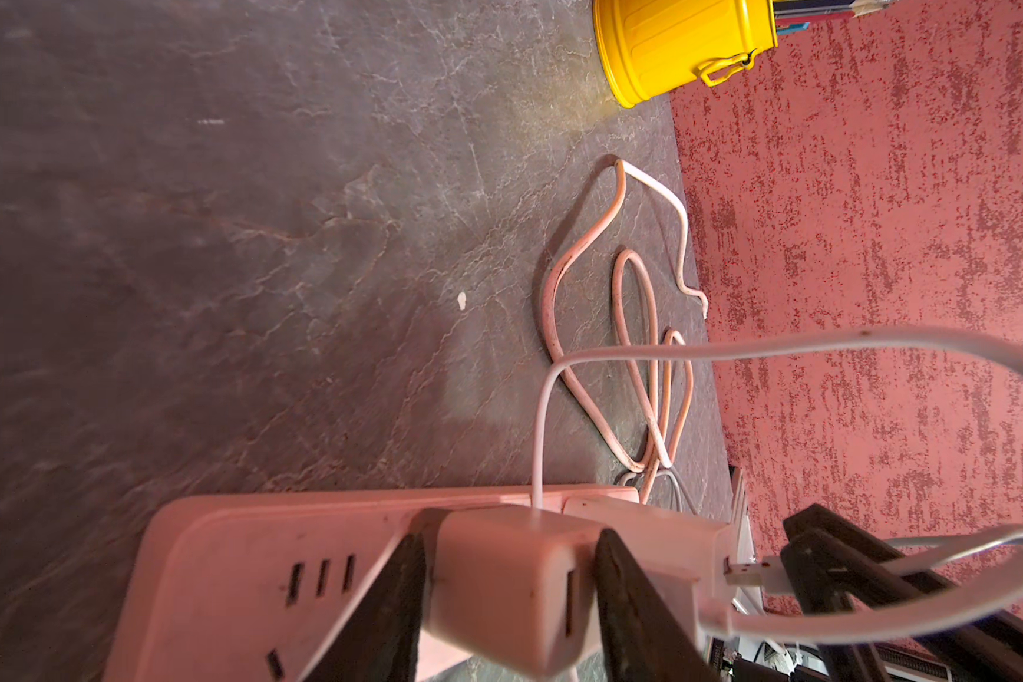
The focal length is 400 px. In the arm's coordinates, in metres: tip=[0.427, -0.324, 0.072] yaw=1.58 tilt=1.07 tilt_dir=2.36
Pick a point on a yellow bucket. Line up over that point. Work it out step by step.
Yellow bucket: at (680, 27)
Spot straight below the gripper: (509, 550)
Offset right in the image: about 0.188 m
Offset up in the image: about 0.287 m
Image right, in the arm's axes = (cos(yaw), sin(yaw)) = (cos(1.58), sin(1.58)) = (-0.009, 1.000)
Image up, in the arm's axes = (-sin(yaw), cos(yaw)) = (-1.000, -0.009)
Move = offset right * image right + offset up * image up = 0.188 * (-0.009, 1.000) + 0.287 * (-1.000, -0.009) = (-0.289, 0.185) m
Goal = tip + move = (0.427, -0.324) + (-0.289, 0.185) = (0.138, -0.139) m
Length of the move = sqrt((-0.289)^2 + 0.185^2) = 0.343 m
Lined up already (within 0.02 m)? 0.343 >= 0.02, so no
